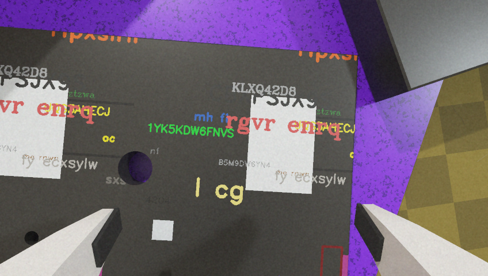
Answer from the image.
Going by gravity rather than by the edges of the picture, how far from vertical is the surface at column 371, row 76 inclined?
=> 0 deg
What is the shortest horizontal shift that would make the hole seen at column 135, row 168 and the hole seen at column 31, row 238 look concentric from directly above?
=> 5 centimetres
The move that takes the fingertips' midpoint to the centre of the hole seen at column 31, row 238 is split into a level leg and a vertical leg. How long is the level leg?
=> 8 centimetres
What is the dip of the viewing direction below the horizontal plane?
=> 86 deg
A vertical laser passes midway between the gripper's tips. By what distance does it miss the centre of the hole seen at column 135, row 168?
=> 4 centimetres
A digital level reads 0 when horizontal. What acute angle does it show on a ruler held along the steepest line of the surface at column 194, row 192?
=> 0 deg
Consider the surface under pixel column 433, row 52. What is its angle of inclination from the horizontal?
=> 0 deg
